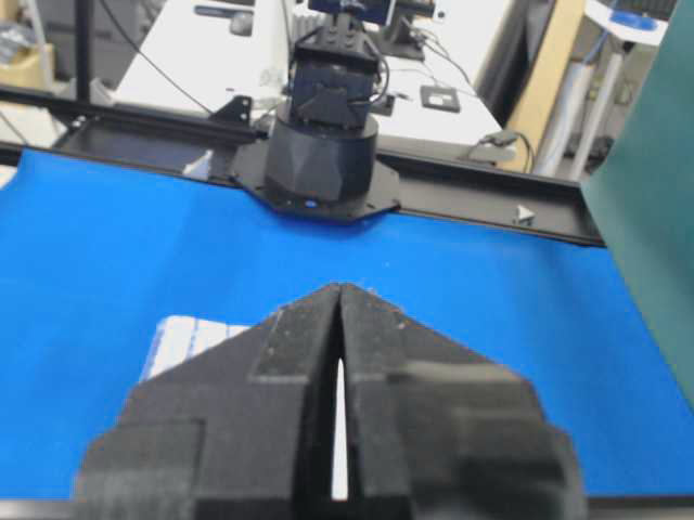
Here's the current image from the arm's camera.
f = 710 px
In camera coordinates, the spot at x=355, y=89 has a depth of 718 mm.
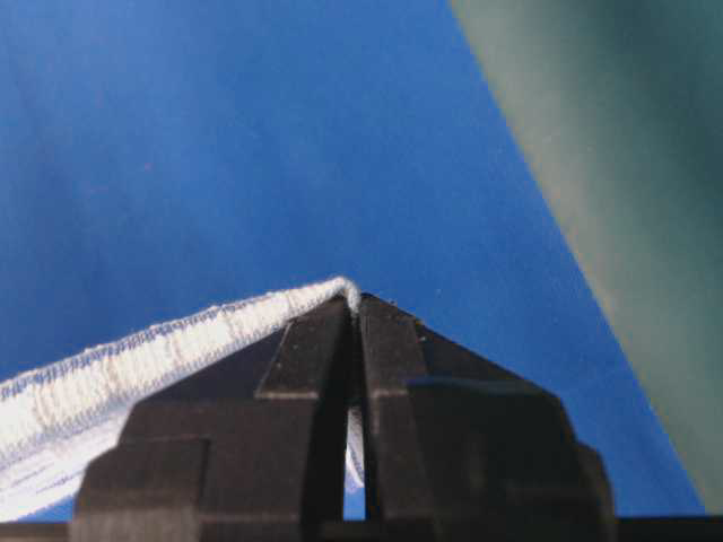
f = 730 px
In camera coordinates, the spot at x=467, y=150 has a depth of 341 mm.
